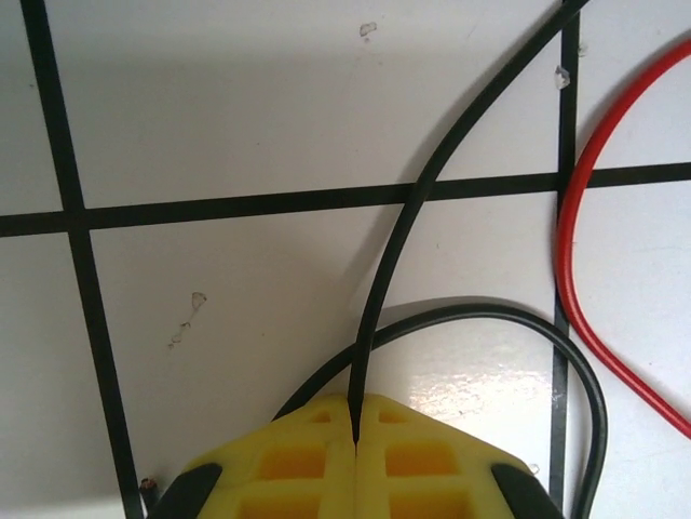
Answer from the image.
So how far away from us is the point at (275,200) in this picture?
8.5 centimetres.
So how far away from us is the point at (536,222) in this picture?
9.2 centimetres.
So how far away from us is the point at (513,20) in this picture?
8.4 centimetres.
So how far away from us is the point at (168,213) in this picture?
8.3 centimetres.
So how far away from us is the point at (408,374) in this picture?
9.5 centimetres.
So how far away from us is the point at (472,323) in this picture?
9.5 centimetres.
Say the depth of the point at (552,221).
9.3 centimetres.
